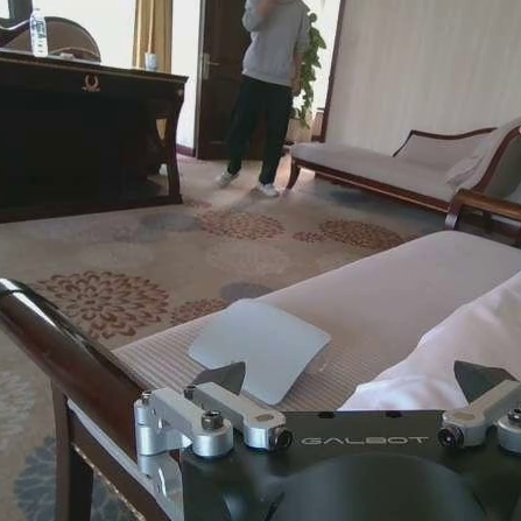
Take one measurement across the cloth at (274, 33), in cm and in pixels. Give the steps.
Real size ≈ 42.4 cm
Edge pixels: (251, 33), (309, 33)
Size in the image = 309 − 251 = 58 px
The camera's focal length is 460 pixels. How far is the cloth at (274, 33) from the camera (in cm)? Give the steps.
Distance from the camera = focal length × real size ÷ size in the image = 460 × 42.4 ÷ 58 = 336.3 cm
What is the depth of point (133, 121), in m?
2.824
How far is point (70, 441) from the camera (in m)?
0.706
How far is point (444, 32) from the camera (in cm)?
357.5
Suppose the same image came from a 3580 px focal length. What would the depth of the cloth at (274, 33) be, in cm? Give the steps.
Distance from the camera = focal length × real size ÷ size in the image = 3580 × 42.4 ÷ 58 = 2617.1 cm
